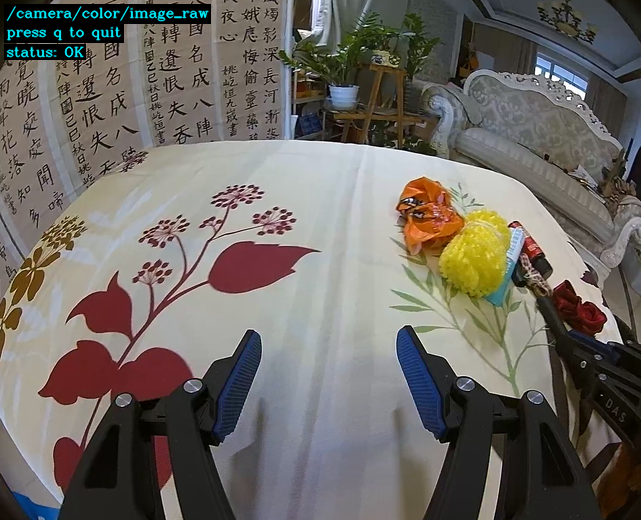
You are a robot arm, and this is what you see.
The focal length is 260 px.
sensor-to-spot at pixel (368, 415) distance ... 5 inches
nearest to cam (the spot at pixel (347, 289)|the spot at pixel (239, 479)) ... the spot at pixel (239, 479)
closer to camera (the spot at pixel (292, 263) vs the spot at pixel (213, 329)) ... the spot at pixel (213, 329)
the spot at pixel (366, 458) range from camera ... 4 inches
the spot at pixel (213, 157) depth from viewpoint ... 14 inches
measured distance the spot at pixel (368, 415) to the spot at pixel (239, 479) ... 3 inches
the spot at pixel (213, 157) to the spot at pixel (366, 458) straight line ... 16 inches
